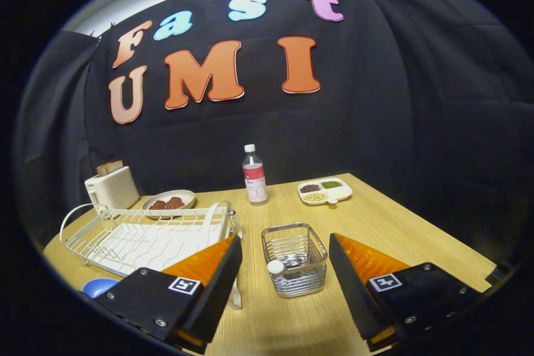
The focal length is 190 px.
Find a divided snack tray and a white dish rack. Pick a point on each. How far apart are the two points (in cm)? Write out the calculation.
Divided snack tray: at (335, 194), depth ≈ 49.9 cm
White dish rack: at (155, 238), depth ≈ 34.4 cm
Offset across the image ≈ 46.7 cm
Depth offset = 49.9 - 34.4 = 15.5 cm
Distance = √(offset across the image² + depth offset²) = √(46.7² + 15.5²) = 49.2 cm
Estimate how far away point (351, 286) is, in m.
0.077
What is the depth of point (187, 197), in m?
0.590
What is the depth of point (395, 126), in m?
0.694
